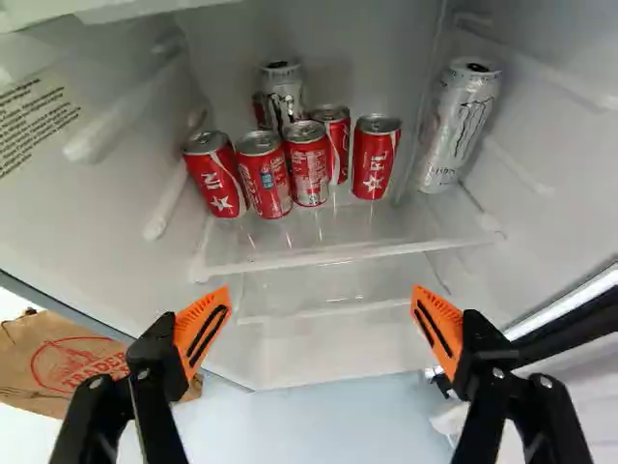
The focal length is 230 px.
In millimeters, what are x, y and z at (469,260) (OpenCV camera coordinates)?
(237, 28, 359)

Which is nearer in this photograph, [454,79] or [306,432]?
[454,79]

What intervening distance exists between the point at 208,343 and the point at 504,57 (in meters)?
0.400

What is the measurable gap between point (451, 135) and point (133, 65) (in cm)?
34.3

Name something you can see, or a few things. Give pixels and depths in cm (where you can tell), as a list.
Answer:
- fridge [387,47]: 35.0 cm
- shelf [357,233]

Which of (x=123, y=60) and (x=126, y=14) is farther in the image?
(x=123, y=60)

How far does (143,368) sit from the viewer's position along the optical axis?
0.336ft

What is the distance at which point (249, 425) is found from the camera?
46.5 cm

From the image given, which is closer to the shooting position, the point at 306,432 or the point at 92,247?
the point at 92,247

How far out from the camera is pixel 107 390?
9.9 cm

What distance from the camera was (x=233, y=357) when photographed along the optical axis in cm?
38.9

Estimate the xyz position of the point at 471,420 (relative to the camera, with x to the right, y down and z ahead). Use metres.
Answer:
(0.059, 0.068, 0.086)

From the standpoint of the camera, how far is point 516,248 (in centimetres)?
27.4

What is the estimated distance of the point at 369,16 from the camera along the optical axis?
32.1 centimetres

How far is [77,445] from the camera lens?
7.6 cm

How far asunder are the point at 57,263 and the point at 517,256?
42.2 cm

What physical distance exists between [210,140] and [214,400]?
0.525 metres

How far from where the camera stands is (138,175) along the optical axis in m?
0.209
